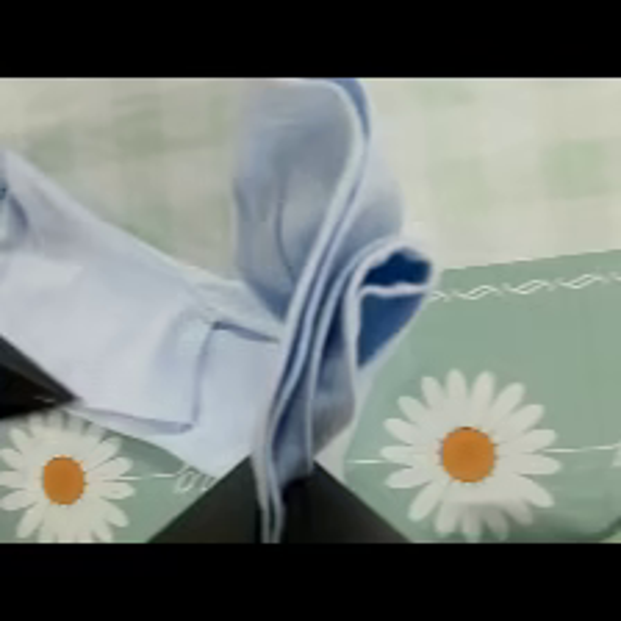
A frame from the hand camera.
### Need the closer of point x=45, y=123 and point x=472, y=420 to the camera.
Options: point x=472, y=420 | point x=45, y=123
point x=472, y=420

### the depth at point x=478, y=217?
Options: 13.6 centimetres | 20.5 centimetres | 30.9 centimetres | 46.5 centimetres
46.5 centimetres

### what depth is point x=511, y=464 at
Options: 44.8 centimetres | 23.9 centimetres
44.8 centimetres

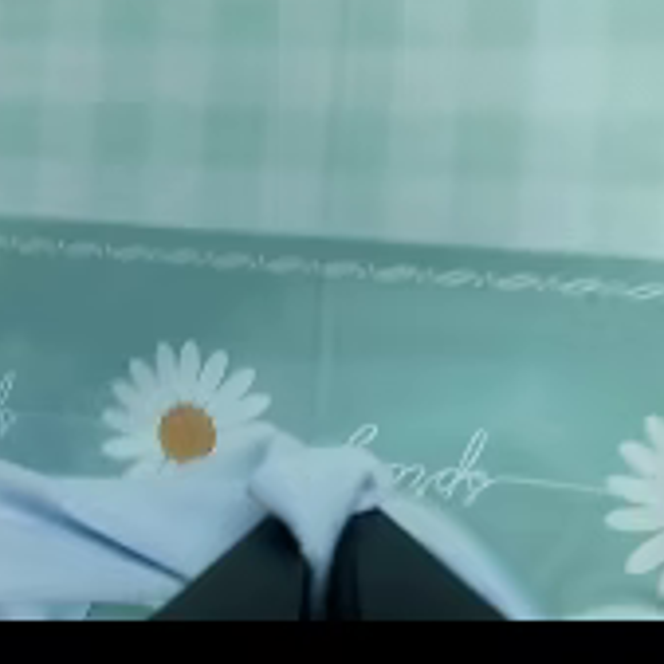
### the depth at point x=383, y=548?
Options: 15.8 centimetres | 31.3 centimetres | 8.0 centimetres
15.8 centimetres

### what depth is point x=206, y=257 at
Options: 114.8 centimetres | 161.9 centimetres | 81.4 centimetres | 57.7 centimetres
57.7 centimetres

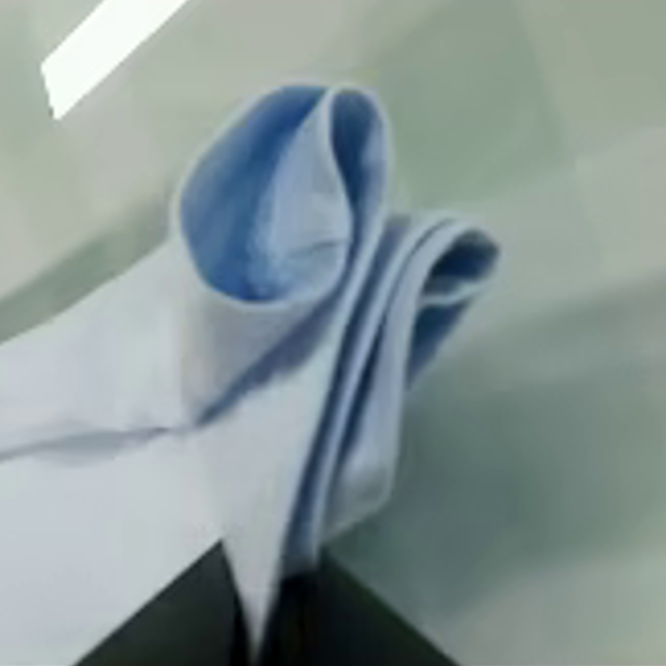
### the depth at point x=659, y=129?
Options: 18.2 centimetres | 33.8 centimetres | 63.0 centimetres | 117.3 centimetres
18.2 centimetres

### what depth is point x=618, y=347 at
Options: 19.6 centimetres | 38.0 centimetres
19.6 centimetres

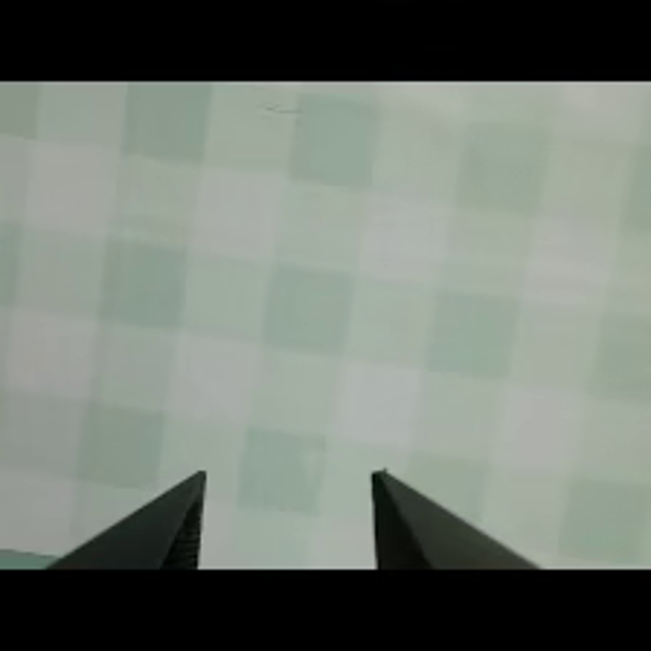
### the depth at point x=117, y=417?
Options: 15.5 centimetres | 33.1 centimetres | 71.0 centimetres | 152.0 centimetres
33.1 centimetres

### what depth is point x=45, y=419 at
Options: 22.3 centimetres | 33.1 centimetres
33.1 centimetres

